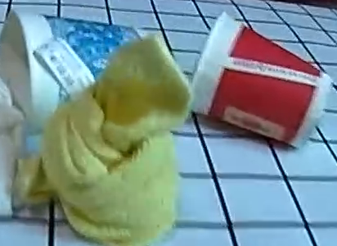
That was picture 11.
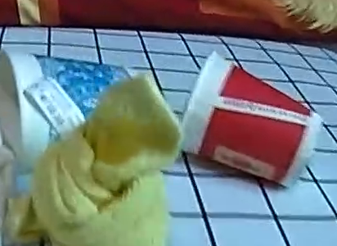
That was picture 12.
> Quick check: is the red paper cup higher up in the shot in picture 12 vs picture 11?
no
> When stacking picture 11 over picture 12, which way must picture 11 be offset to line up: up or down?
down
